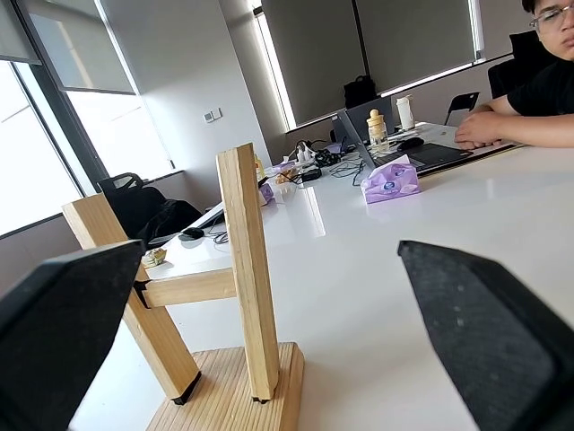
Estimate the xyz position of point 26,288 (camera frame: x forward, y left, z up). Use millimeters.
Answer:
(55, 51, -12)

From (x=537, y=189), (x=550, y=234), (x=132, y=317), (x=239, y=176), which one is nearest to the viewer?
(x=239, y=176)

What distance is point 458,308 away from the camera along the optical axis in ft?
0.214

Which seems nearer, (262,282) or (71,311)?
(71,311)

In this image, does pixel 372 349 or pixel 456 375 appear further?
pixel 372 349

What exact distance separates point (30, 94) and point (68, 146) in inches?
14.43

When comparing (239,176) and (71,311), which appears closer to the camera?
(71,311)

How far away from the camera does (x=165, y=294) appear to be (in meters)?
0.236

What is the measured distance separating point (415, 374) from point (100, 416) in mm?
342

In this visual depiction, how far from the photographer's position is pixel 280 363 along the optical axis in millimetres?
256

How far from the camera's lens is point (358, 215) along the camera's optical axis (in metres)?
0.635

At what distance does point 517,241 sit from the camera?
35.4 cm

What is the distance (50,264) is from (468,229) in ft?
1.631

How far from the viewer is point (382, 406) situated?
219 mm

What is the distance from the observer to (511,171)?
57.2 cm

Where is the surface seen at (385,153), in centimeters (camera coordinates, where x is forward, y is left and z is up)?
(111.8, -44.1, 32.1)

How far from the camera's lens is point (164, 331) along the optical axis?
0.251 m

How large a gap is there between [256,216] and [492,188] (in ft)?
1.815

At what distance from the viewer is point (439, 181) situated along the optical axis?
66.1 centimetres

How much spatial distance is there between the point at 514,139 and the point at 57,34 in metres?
2.551

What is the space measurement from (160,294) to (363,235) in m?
0.393

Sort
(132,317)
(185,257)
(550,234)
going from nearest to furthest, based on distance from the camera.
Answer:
(132,317) → (550,234) → (185,257)

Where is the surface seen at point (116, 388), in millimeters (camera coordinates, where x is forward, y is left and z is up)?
(346, 205, -199)
